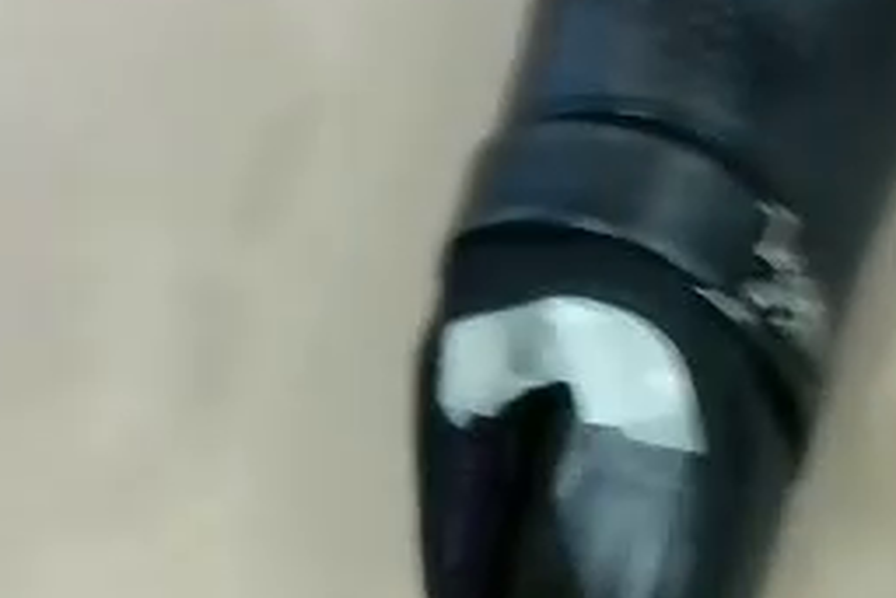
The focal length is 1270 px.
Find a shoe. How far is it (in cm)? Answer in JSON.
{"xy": [666, 208], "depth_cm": 21.2}
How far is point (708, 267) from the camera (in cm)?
21.3
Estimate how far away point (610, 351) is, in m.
0.220
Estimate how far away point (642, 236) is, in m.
0.211
